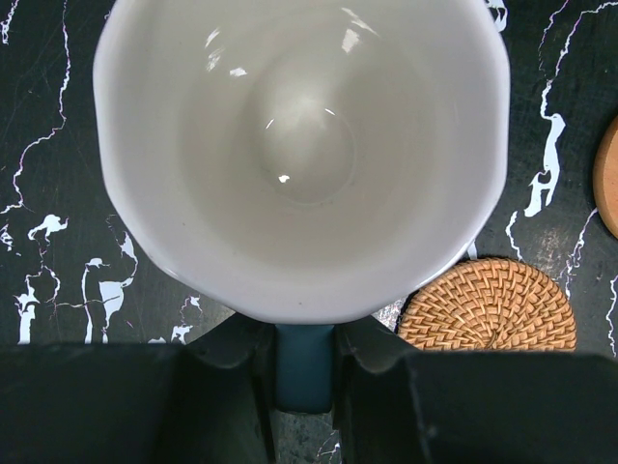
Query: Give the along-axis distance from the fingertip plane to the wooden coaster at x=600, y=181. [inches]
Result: roughly 2.4 inches
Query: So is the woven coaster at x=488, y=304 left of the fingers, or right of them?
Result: right
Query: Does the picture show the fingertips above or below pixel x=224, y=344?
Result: above
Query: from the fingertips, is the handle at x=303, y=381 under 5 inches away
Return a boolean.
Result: true
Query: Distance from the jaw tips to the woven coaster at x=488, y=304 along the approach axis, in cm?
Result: roughly 2.0 centimeters
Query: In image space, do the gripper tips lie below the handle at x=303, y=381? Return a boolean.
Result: false
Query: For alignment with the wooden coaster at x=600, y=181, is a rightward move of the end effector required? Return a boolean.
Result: true
